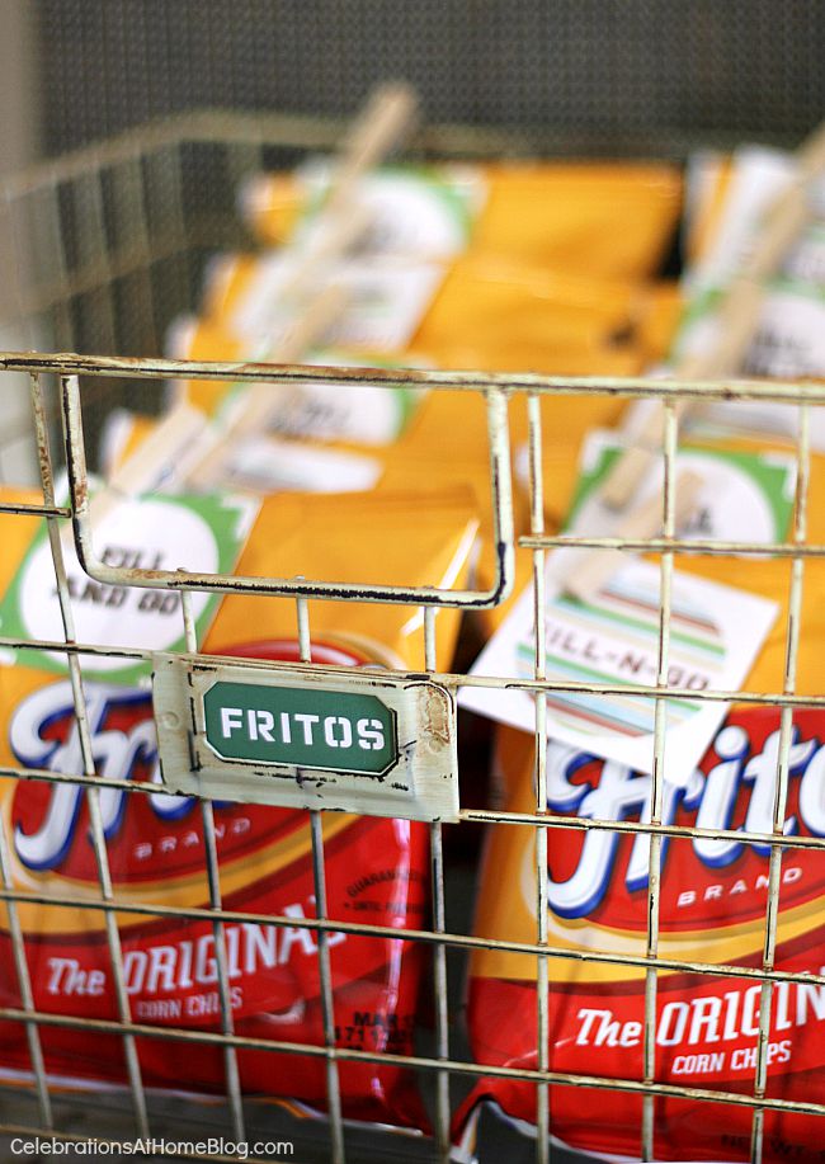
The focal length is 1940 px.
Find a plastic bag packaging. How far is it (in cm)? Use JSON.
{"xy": [495, 211], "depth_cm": 58.3}
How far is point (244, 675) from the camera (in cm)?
35.6
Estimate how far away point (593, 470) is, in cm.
44.6
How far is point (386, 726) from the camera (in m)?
0.354
